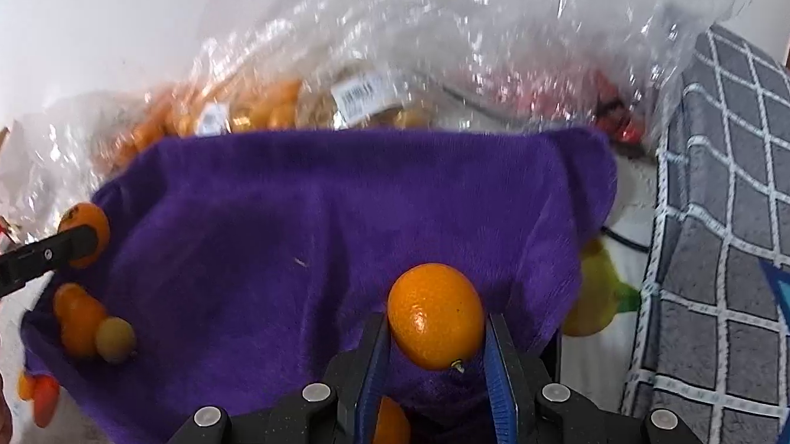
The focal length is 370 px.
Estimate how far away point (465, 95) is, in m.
0.232
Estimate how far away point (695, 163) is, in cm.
14.7
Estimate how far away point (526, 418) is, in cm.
7.1
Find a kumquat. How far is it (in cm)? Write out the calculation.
Pixel: (435, 316)
Edge pixels: (391, 329), (481, 303)
Apparent size = √((481 - 391)² + (329 - 303)²) = 94 px
Actual size ≈ 2.9 cm
Depth = focal length × actual size / apparent size = 370 × 2.9 / 94 = 11.4 cm
